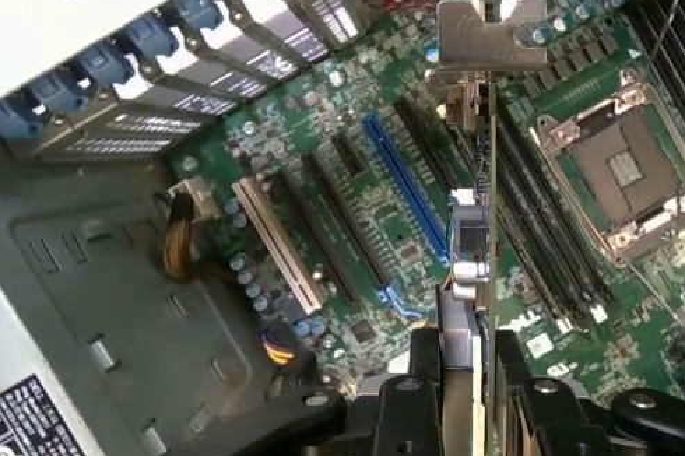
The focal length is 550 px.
Question: How wide is the CPU socket, so I know how far to open the claw?
Answer: 7.7 cm

